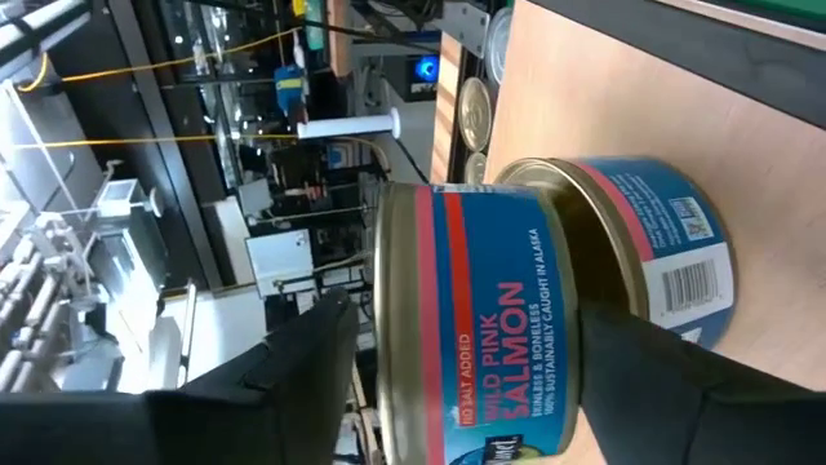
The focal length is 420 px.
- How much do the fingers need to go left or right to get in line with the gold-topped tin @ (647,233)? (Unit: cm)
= right 5.5
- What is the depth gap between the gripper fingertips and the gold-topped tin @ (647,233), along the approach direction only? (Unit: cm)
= 1.5
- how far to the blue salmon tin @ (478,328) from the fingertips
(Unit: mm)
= 21
